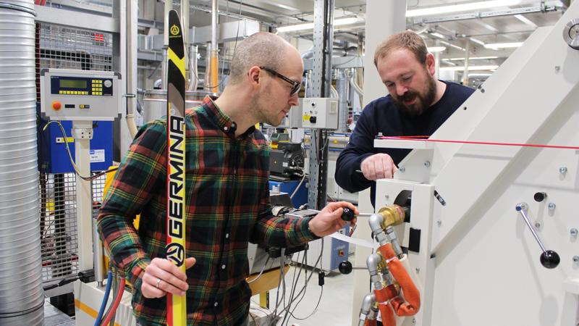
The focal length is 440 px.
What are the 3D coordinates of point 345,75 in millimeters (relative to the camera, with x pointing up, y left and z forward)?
(1423, -915, 7191)

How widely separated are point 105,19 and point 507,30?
8.00 metres

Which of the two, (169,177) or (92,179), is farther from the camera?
(92,179)

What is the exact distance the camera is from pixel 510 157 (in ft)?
3.19

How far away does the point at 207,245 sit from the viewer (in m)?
1.31

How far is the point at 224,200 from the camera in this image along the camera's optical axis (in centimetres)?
134

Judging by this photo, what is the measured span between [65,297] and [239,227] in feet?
7.99

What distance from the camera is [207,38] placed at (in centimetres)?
438

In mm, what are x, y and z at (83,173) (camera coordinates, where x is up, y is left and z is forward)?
(-59, 1148, 2457)

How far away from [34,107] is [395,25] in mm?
2008

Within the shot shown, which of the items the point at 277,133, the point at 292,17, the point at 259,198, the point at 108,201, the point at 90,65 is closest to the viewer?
the point at 108,201

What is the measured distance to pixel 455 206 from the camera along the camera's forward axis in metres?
1.05

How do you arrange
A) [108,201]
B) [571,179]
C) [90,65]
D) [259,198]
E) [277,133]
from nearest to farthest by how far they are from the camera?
[571,179], [108,201], [259,198], [90,65], [277,133]

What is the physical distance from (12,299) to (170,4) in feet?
8.59

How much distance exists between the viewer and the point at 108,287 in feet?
6.56

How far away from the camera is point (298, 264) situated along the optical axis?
161 inches

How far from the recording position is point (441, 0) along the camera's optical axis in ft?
22.3

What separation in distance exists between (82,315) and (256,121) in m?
1.76

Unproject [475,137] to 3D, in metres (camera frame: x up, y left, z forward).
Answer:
(0.06, -0.44, 1.04)

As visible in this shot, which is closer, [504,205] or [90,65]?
[504,205]

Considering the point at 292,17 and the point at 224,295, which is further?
the point at 292,17

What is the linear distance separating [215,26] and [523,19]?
6.01 m

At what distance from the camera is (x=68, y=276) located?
9.91ft
